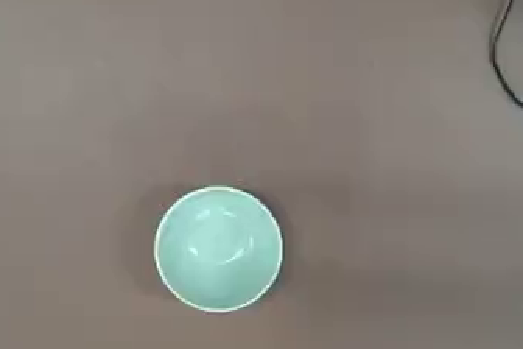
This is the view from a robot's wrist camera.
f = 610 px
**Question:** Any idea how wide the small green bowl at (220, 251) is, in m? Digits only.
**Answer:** 0.124

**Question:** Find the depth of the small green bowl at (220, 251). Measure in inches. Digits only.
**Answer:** 23.9

